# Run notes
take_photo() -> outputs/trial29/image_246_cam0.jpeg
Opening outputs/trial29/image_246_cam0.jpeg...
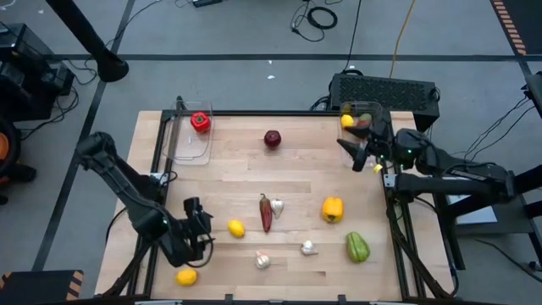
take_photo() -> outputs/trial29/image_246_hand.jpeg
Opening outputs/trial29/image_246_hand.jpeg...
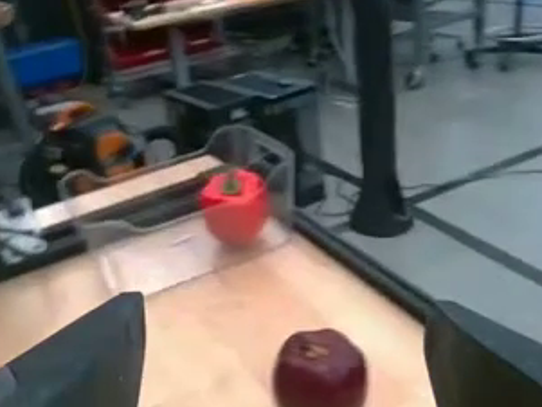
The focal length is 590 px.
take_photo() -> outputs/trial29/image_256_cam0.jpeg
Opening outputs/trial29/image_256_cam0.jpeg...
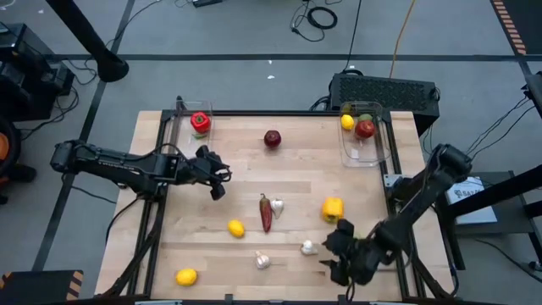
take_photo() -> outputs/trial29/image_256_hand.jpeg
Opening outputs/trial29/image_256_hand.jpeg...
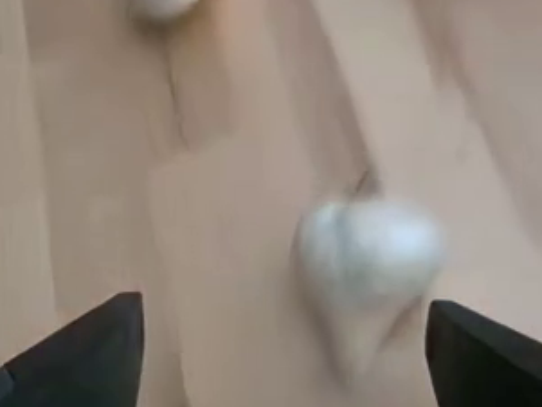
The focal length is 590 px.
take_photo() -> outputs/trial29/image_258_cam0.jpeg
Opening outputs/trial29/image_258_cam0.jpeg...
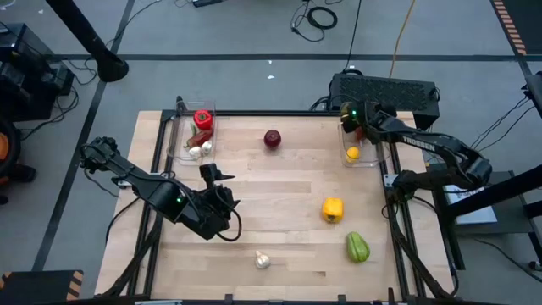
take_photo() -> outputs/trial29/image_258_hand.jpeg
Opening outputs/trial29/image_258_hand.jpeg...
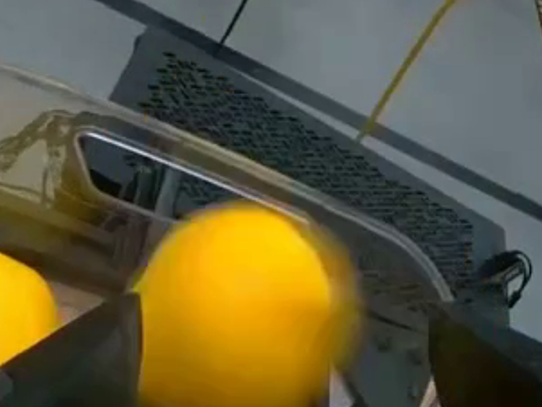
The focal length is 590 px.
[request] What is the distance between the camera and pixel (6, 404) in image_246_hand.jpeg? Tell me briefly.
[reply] It's 0.06 metres away.
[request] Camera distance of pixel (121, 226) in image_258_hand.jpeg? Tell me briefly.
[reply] 0.19 metres from the camera.
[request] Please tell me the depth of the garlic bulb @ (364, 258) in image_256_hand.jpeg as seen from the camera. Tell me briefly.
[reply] The camera is 0.18 metres from the garlic bulb @ (364, 258) in image_256_hand.jpeg.
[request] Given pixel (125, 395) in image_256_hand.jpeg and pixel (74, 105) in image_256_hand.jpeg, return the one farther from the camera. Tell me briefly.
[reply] That would be pixel (74, 105) in image_256_hand.jpeg.
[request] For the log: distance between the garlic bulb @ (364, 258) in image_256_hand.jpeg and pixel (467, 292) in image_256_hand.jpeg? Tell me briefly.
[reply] Estimated: 0.05 metres.
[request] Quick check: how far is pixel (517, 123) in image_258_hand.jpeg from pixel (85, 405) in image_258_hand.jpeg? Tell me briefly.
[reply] Straight line: 2.37 metres.
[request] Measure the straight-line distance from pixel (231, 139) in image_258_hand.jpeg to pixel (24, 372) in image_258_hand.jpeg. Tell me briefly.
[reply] About 0.63 metres.
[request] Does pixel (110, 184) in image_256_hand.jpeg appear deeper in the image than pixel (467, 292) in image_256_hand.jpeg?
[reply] yes
